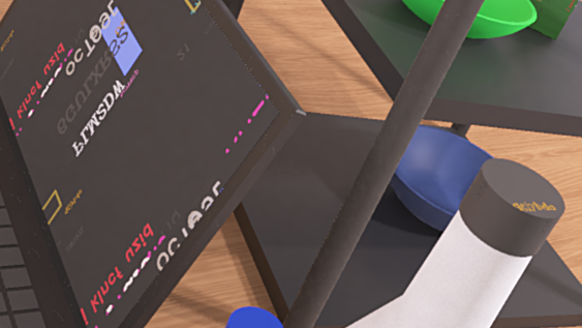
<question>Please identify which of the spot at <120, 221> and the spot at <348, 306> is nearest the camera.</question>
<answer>The spot at <120, 221></answer>
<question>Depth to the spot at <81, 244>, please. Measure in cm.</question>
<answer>56.2 cm</answer>
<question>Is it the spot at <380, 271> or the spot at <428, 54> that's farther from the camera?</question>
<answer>The spot at <380, 271></answer>
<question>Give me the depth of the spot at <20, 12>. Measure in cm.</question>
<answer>70.1 cm</answer>
